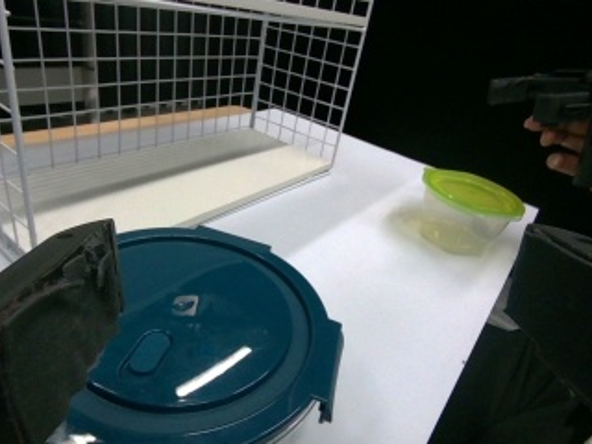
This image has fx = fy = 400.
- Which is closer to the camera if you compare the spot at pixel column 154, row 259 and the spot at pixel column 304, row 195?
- The spot at pixel column 154, row 259 sits closer.
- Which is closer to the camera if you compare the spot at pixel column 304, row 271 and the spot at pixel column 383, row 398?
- The spot at pixel column 383, row 398 sits closer.
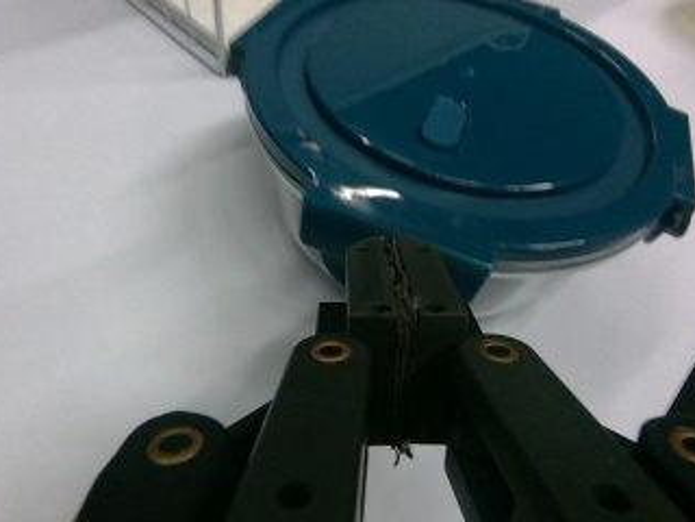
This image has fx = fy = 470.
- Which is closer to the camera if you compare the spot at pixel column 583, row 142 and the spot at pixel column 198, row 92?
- The spot at pixel column 583, row 142 sits closer.
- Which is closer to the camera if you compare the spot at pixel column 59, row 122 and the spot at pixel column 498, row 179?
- The spot at pixel column 498, row 179 sits closer.
